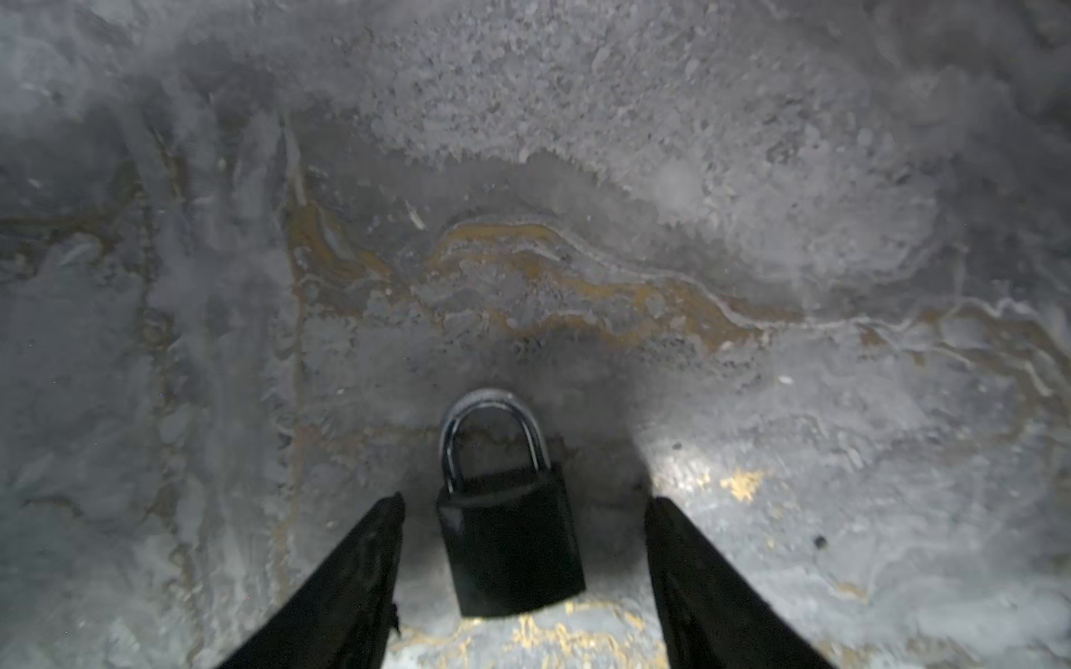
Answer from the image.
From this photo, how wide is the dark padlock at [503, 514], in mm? 31 millimetres, roughly.
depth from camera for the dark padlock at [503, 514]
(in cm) Depth: 8.8 centimetres.
